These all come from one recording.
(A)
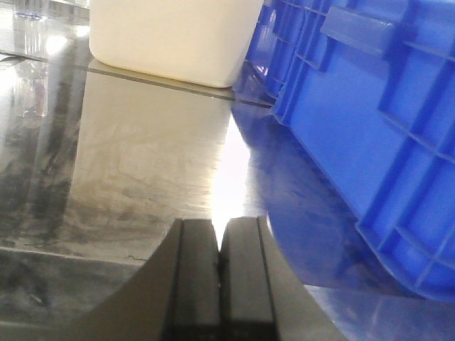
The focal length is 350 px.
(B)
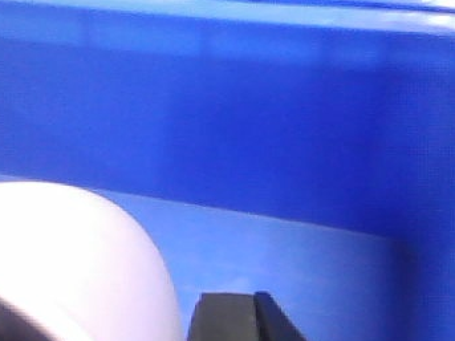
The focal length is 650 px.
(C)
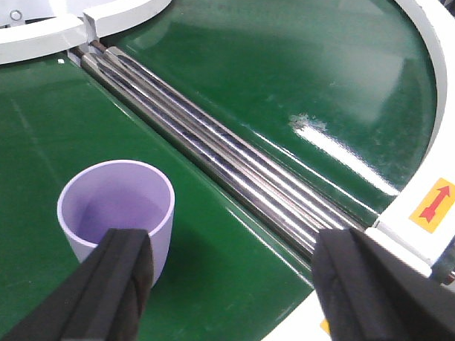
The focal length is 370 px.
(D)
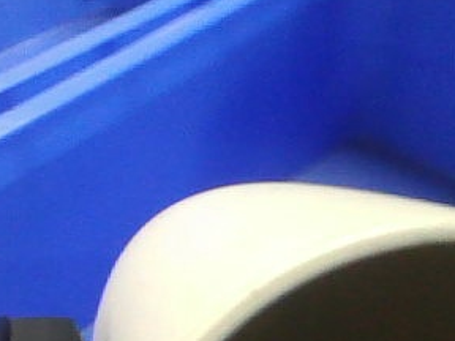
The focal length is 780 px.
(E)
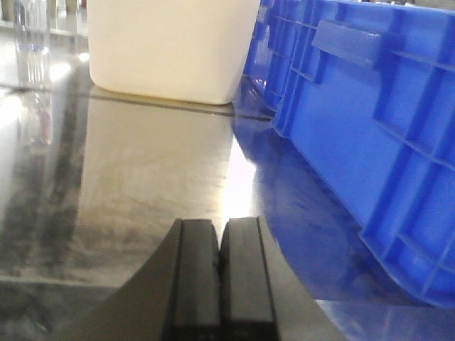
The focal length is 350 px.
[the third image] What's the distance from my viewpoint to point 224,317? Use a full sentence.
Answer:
Seen from the camera, point 224,317 lies at a depth of 31.6 centimeters.
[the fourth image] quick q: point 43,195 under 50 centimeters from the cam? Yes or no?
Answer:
yes
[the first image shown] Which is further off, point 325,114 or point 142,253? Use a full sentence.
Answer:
Between point 325,114 and point 142,253, the more distant from the lens is point 325,114.
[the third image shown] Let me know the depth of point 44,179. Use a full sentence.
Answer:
Point 44,179 has a depth from the camera of 39.6 centimeters.
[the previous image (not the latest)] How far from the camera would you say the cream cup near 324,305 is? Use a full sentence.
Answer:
Relative to the camera, the cream cup near 324,305 sits at a depth of 16.7 centimeters.
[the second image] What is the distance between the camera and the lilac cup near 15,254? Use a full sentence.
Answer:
From the look of it, the lilac cup near 15,254 is 8.3 centimeters from the camera.
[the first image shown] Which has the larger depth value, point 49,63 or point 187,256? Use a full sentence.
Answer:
Comparing point 187,256 and point 49,63, the more distant object is point 49,63.
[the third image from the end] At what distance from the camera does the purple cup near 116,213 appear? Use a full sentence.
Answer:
From the look of it, the purple cup near 116,213 is 31.3 centimeters from the camera.
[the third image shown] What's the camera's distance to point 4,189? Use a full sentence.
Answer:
The distance between the lens and point 4,189 is 38.3 centimeters.
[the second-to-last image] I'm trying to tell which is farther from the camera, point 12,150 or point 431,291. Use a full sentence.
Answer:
Checking point 12,150 against point 431,291, the farther from the camera turns out to be point 12,150.
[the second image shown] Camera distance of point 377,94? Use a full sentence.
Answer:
The depth of point 377,94 is 35.8 centimeters.
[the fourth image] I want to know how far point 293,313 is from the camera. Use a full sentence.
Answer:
Point 293,313 sits 16.8 centimeters from the camera.
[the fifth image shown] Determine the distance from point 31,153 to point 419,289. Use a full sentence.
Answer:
The segment joining point 31,153 and point 419,289 has a length of 31.9 centimeters.
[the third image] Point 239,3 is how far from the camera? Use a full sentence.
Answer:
The picture puts point 239,3 at a depth of 74.3 centimeters.
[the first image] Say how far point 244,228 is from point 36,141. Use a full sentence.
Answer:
distance from point 244,228 to point 36,141 is roughly 24.8 centimeters
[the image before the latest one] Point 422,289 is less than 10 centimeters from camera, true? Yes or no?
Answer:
no
